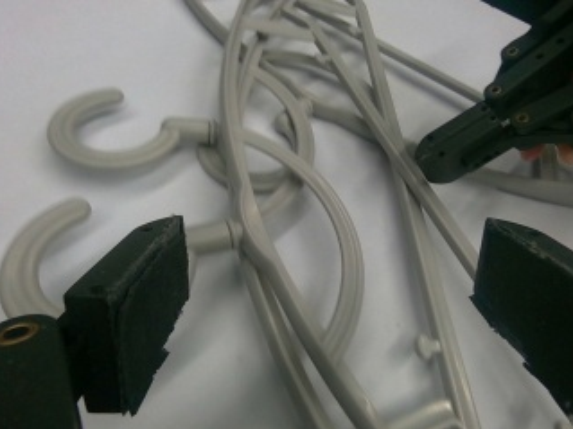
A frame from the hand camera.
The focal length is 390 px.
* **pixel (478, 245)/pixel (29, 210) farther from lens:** pixel (478, 245)
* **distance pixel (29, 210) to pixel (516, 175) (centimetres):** 29
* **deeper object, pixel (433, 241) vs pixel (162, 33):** pixel (162, 33)
